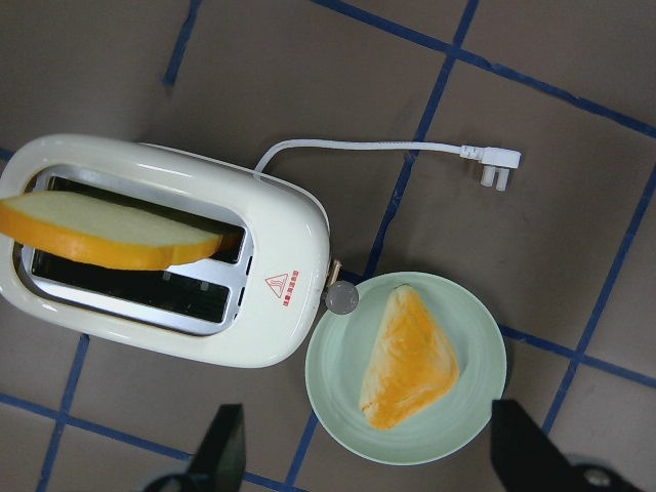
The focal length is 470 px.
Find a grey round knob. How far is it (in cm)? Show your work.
Pixel: (342, 297)
Opposite edges: (325, 297), (358, 297)
Size in the image = 358 − 325 = 33 px
Physical size ≈ 2.3 cm
Depth = focal length × physical size / size in the image = 470 × 2.3 / 33 = 32.8 cm
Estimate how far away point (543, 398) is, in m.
0.496
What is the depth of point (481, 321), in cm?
46.8
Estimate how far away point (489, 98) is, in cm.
45.7
